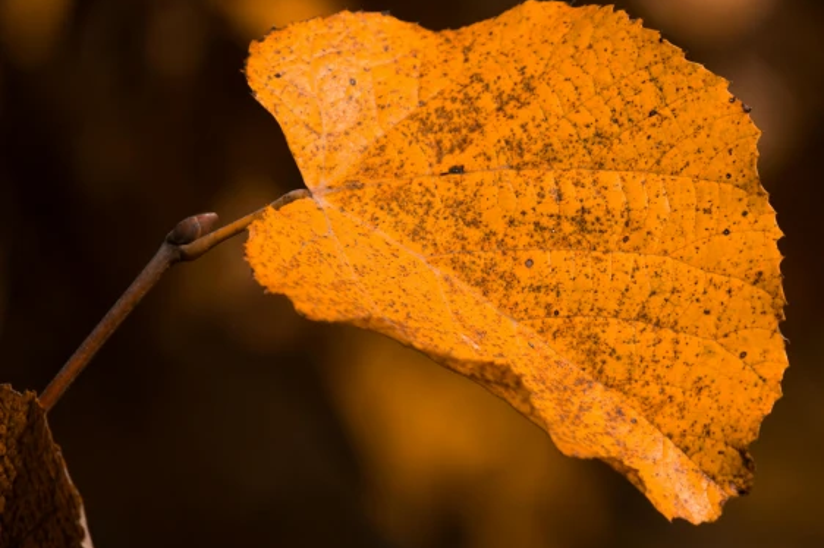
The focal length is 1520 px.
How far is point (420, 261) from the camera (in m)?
0.197
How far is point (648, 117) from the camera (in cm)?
19.5
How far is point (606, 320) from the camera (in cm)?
19.2
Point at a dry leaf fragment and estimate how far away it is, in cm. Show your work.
Location: (538, 226)
Edges: (270, 37), (776, 397)
Span in pixels = √((776 − 270)² + (397 − 37)²) = 621 px
Real span ≈ 8.0 cm
Distance = focal length × real span / span in pixels = 1520 × 8.0 / 621 = 19.6 cm
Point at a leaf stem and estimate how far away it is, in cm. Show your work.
Location: (148, 277)
Edges: (40, 397), (304, 189)
Span in pixels = √((304 − 40)² + (397 − 189)²) = 336 px
Real span ≈ 3.8 cm
Distance = focal length × real span / span in pixels = 1520 × 3.8 / 336 = 17.2 cm
